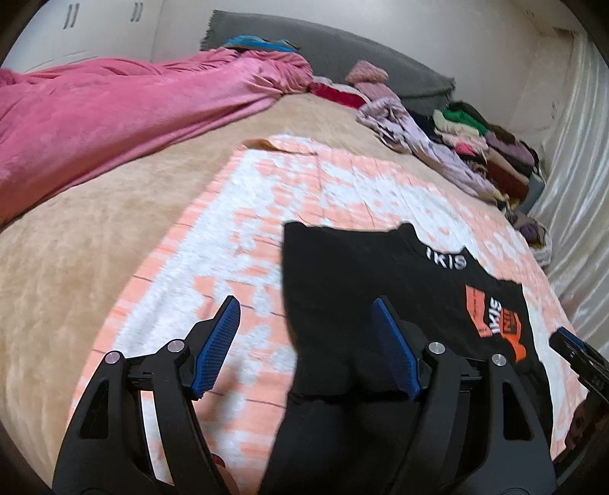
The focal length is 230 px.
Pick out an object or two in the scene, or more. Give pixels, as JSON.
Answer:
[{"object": "pink duvet", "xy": [114, 114]}, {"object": "curtain", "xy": [571, 190]}]

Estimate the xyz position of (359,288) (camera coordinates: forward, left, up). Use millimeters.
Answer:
(193, -47, -38)

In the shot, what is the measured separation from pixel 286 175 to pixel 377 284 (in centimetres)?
23.5

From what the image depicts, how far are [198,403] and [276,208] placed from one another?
22.8cm

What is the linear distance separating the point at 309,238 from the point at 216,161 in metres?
0.239

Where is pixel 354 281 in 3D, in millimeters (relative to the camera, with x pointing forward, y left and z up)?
(198, -43, -33)

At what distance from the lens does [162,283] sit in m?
0.170

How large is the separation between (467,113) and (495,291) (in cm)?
170.5

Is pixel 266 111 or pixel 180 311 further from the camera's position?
pixel 266 111

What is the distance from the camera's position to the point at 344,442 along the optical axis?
11.3 centimetres

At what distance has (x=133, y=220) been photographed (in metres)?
0.209

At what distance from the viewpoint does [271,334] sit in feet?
0.565

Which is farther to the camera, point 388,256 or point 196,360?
point 388,256

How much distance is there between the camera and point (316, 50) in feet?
4.491

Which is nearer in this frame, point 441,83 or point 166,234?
point 166,234

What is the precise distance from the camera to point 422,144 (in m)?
0.774

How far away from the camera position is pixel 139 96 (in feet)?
0.948

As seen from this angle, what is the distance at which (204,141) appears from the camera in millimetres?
418
